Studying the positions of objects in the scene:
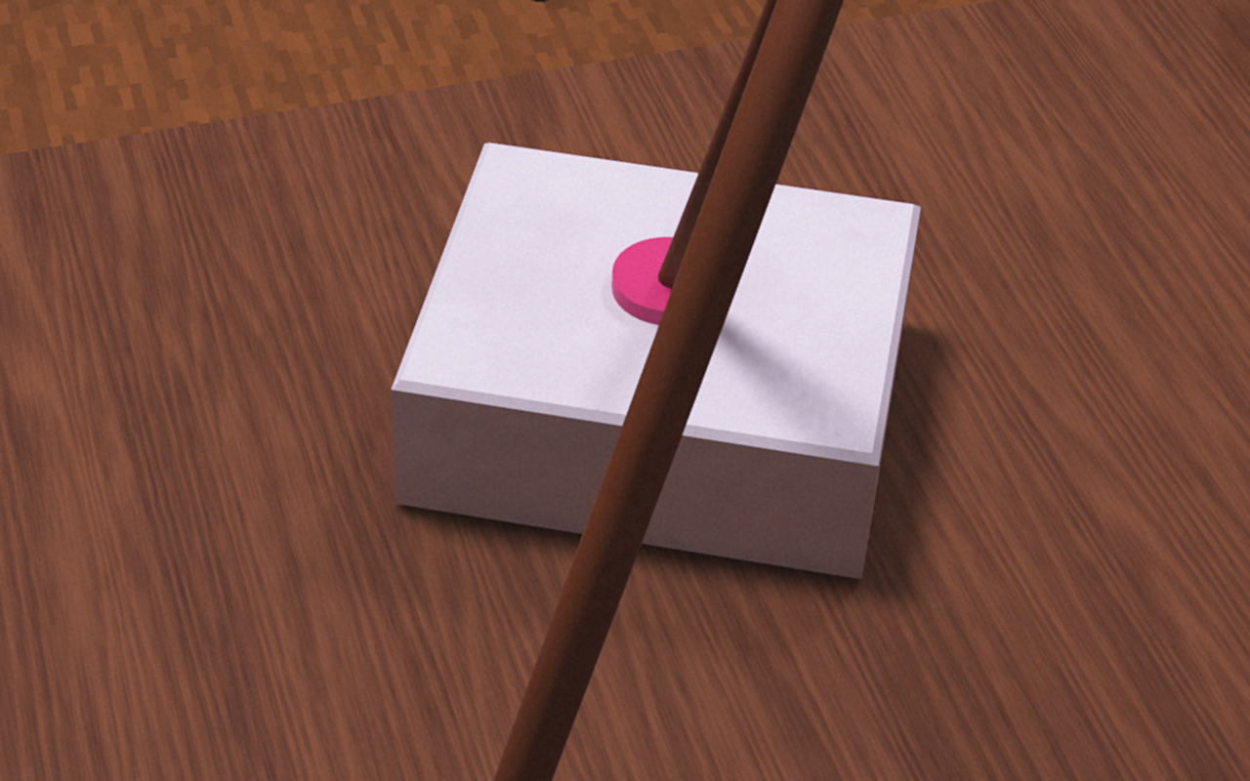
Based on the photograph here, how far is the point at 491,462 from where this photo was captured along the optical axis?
0.635 meters

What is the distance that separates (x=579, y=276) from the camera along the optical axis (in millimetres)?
655

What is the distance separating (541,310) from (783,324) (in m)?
0.062

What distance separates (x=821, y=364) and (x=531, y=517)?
0.278 feet

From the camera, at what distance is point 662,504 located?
0.633m

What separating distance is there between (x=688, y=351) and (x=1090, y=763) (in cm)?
31.5

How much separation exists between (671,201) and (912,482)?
10.0cm

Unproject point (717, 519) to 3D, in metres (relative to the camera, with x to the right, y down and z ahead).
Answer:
(0.023, 0.033, 0.633)

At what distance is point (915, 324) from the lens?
714 millimetres

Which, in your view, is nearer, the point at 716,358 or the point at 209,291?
the point at 716,358

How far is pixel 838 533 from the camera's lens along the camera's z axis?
0.628m

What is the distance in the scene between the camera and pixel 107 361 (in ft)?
2.264

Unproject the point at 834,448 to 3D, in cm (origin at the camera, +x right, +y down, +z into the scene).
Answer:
(5.1, 1.4, 61.2)

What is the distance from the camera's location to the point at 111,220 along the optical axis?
0.735m

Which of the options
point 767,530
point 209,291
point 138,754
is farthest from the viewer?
point 209,291

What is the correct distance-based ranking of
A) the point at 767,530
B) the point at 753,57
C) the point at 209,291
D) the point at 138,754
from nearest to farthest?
the point at 753,57 → the point at 138,754 → the point at 767,530 → the point at 209,291

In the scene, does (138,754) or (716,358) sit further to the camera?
(716,358)

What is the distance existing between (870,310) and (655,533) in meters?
0.080

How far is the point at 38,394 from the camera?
68.0 cm

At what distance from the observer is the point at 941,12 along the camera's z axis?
0.829 m

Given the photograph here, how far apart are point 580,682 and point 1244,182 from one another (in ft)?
1.582

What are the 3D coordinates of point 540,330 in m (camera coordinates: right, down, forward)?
(-0.022, -0.015, 0.639)
